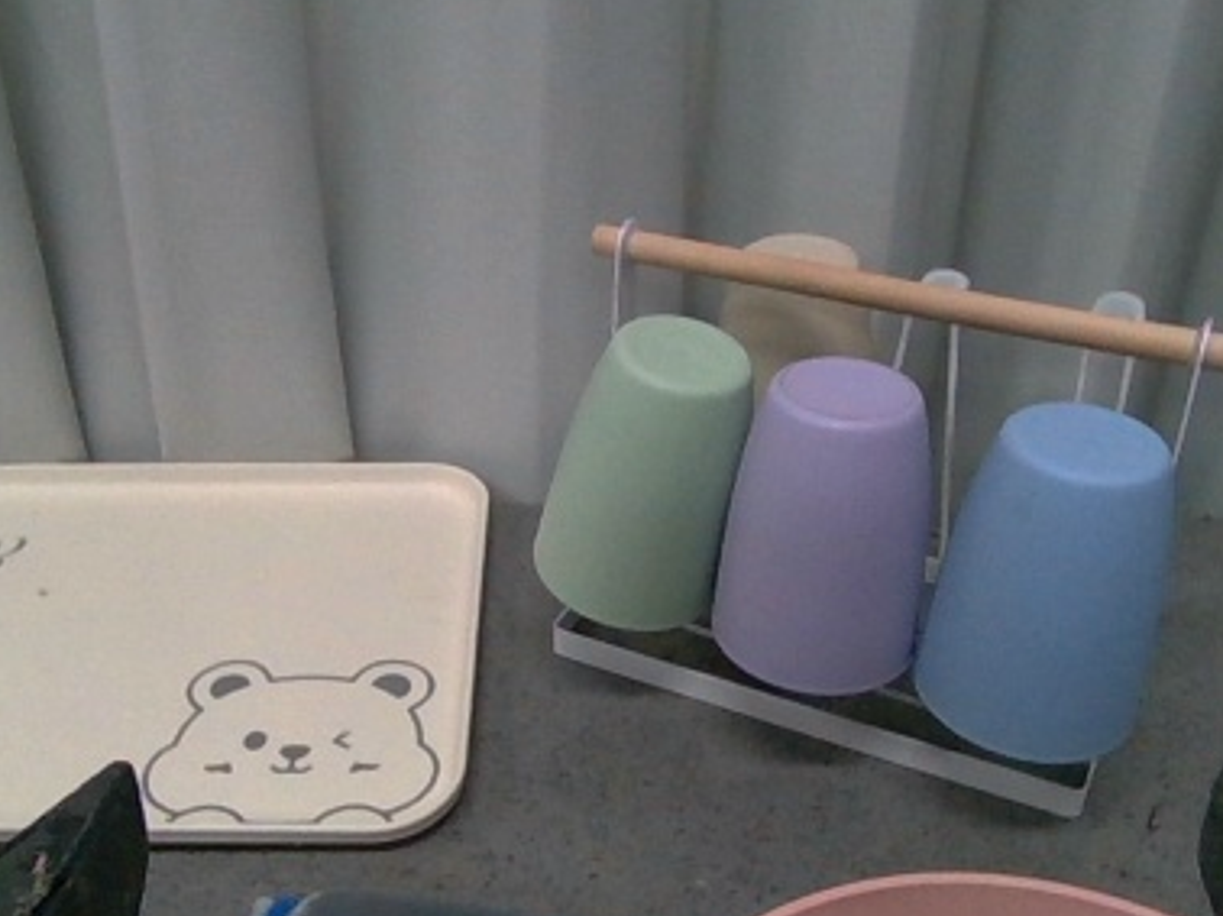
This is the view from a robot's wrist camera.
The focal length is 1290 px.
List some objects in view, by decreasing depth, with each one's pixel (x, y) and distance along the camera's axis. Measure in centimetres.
beige cup: [774, 328]; 55.6 cm
green cup: [629, 532]; 48.5 cm
purple cup: [820, 584]; 45.1 cm
blue cup: [1040, 642]; 42.1 cm

